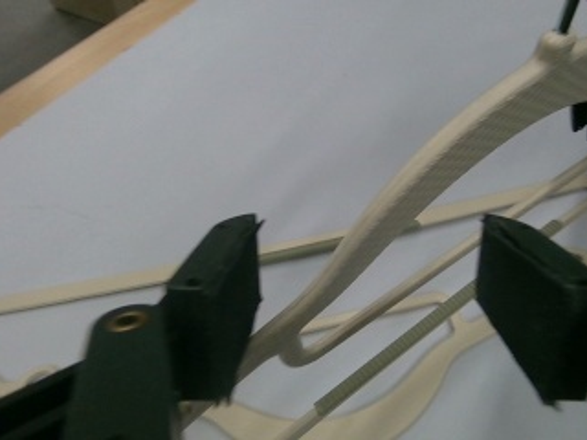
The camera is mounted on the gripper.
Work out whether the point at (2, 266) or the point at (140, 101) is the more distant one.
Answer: The point at (140, 101) is further away.
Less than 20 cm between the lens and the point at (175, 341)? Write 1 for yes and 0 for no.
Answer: 1
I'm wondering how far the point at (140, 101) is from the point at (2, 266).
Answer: 17.0 cm
